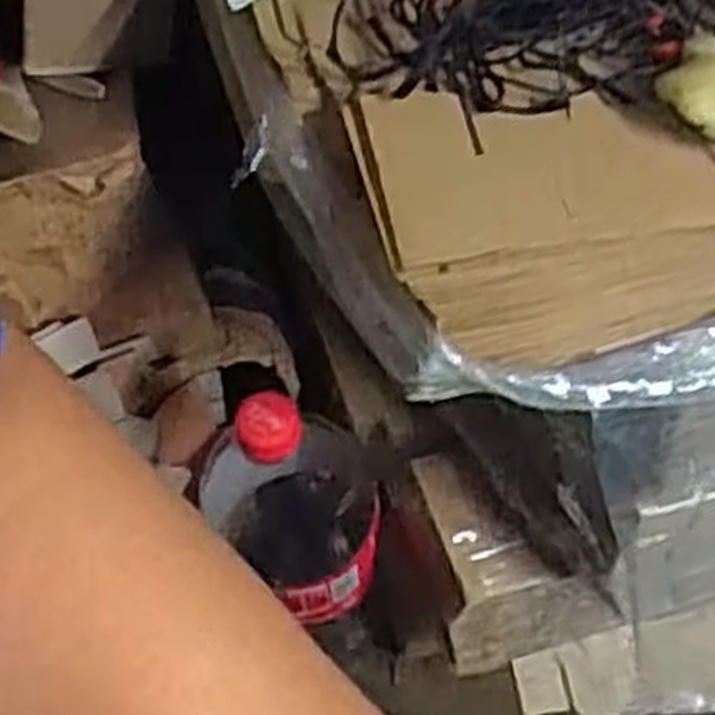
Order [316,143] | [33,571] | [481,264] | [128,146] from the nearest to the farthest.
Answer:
1. [33,571]
2. [481,264]
3. [316,143]
4. [128,146]

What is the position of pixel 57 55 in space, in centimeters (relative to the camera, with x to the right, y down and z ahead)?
(-14.2, -14.3, 56.7)

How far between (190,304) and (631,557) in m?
0.258

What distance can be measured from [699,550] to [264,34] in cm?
30.8

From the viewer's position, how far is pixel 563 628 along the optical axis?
668 millimetres

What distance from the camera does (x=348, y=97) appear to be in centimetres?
46.7

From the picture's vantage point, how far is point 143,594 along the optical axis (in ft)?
0.807

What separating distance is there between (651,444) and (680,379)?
0.029 m

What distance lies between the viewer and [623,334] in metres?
0.449

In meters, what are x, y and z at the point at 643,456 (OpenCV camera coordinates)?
(0.105, 0.036, 0.459)

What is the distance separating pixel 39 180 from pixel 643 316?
27.8cm

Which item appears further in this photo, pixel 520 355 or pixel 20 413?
pixel 520 355

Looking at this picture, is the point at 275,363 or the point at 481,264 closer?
the point at 481,264

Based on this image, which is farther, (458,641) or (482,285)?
(458,641)

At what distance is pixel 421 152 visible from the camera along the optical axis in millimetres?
451

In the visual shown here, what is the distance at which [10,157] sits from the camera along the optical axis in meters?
0.569

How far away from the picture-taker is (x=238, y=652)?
248 millimetres

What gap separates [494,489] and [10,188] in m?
0.291

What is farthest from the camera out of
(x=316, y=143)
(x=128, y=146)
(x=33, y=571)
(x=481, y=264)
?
(x=128, y=146)

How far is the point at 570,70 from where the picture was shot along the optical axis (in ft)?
1.507

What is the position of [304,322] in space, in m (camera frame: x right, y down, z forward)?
(-0.030, -0.020, 0.682)

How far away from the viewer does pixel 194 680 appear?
24.1 cm
